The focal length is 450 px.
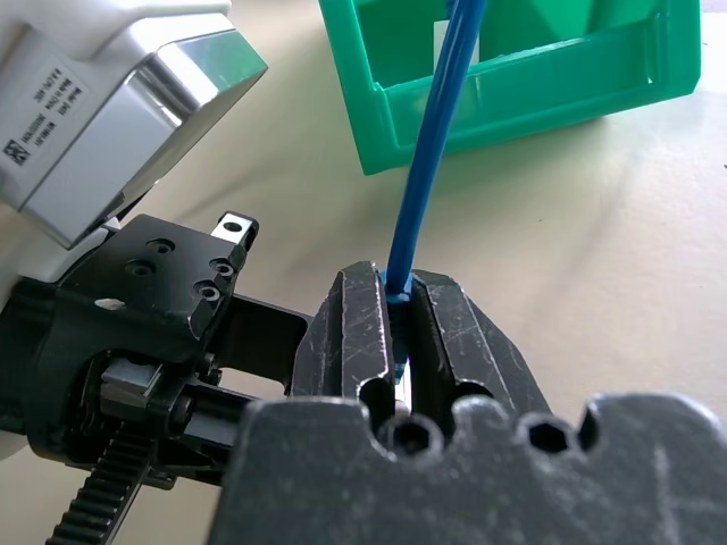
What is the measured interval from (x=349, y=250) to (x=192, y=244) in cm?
8.0

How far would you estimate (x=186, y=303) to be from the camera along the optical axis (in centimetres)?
9.3

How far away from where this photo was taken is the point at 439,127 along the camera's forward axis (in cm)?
8.0

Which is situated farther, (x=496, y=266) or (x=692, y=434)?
(x=496, y=266)

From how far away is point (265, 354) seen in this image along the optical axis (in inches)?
4.88

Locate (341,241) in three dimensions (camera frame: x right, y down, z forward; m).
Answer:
(-0.007, -0.013, 0.185)

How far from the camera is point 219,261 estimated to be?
0.11 meters

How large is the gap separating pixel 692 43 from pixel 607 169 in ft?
0.15

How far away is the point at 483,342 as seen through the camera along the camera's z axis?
0.07 meters

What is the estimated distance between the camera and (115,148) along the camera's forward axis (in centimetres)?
6.8

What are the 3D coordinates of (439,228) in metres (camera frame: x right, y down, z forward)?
(0.032, -0.017, 0.177)

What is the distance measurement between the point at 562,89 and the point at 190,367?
0.489ft

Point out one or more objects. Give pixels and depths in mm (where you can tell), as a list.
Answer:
- bin [544, 81]: 154 mm
- blue cable [439, 125]

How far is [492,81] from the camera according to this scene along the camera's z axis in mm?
155

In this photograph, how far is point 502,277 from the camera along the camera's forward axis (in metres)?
0.16

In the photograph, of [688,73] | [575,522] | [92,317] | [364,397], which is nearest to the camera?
[575,522]

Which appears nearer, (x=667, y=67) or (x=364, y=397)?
(x=364, y=397)

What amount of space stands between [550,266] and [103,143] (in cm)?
14.3
